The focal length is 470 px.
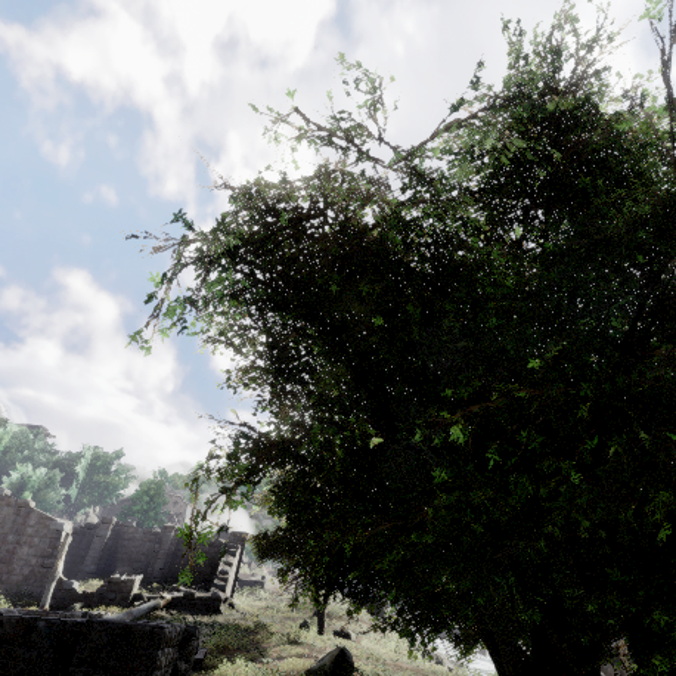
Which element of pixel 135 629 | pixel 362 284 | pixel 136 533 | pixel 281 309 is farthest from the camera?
pixel 136 533

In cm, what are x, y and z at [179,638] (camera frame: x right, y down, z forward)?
(-382, 733, 1149)

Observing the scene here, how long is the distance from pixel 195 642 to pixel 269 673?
14.1 ft

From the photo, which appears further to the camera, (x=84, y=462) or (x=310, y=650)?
(x=84, y=462)

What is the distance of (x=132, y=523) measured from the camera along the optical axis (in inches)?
1415

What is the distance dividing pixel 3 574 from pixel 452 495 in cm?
3083

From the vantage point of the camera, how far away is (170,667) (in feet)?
35.9

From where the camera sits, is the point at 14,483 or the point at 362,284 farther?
the point at 14,483

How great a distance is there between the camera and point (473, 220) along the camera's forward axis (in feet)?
10.5

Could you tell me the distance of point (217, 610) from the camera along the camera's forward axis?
25788 millimetres

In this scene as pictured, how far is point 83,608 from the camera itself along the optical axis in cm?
2252

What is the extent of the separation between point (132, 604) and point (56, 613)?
10.3 meters

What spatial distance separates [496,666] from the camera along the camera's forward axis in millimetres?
4760

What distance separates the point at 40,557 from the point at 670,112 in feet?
106

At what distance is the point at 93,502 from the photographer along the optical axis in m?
66.2

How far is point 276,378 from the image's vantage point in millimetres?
6069

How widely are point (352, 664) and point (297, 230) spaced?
15.6 meters

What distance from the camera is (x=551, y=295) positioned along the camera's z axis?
9.13 feet

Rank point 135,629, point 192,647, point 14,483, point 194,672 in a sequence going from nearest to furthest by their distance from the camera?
point 135,629 < point 192,647 < point 194,672 < point 14,483

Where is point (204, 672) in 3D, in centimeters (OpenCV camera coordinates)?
(-438, 1111, 1550)

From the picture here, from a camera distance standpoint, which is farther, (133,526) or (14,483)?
(14,483)

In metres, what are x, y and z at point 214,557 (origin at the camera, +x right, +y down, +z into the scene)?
(-9.09, 16.48, 35.49)

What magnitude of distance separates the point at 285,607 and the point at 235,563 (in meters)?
4.69
